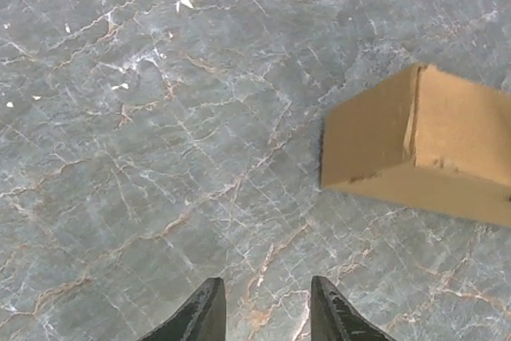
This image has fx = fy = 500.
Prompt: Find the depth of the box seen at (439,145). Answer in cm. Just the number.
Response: 23.5

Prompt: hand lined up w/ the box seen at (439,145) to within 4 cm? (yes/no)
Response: no

